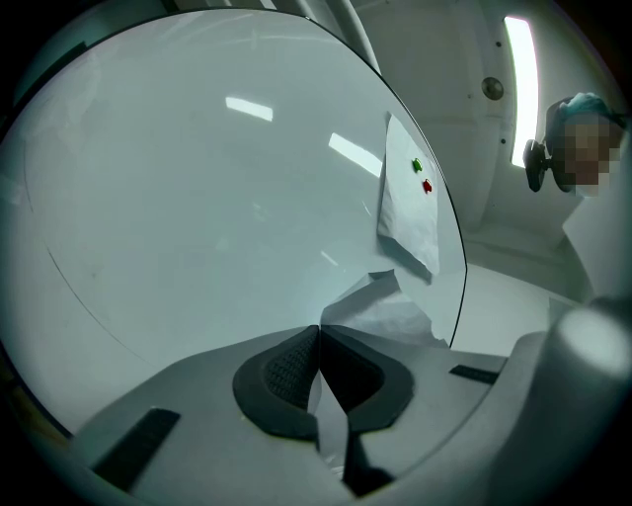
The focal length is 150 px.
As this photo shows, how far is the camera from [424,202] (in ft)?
0.806

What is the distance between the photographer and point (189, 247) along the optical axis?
0.240ft

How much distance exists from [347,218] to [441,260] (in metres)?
0.316

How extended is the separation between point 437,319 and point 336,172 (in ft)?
1.286

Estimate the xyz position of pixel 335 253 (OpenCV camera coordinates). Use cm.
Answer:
(1.5, 0.1, 12.9)

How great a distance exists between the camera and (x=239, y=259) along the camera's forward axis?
8.9 cm

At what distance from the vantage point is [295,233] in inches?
4.36

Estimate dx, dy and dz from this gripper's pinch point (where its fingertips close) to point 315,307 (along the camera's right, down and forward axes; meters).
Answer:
(-0.010, -0.008, 0.007)

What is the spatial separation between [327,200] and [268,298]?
94 millimetres

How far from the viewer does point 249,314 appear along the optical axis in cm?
9.0

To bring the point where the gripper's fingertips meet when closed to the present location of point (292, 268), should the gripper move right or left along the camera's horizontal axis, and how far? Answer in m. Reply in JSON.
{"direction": "left", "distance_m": 0.026}

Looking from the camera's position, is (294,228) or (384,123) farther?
(384,123)

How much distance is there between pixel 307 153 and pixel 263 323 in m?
0.143

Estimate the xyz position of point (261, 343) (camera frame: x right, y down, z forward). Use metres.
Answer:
(-0.040, 0.064, 0.091)

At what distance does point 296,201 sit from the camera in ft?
0.368

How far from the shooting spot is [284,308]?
0.338 ft

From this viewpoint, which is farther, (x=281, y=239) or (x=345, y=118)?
(x=345, y=118)

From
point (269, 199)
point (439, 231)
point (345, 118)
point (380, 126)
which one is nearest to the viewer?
point (269, 199)

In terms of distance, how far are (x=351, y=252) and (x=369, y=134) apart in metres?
0.176

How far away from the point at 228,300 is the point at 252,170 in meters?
0.091

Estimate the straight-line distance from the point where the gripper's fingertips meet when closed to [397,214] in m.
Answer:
0.148

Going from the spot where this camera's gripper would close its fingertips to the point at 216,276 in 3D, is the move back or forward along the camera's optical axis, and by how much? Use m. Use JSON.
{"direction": "back", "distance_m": 0.029}

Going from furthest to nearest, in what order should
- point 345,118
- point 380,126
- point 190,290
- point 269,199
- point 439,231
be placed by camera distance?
point 439,231 → point 380,126 → point 345,118 → point 269,199 → point 190,290

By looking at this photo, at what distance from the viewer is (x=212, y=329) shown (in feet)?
0.251

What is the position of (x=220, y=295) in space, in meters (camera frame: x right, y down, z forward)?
(-0.061, 0.027, 0.082)

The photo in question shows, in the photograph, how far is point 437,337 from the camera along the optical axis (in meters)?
0.286
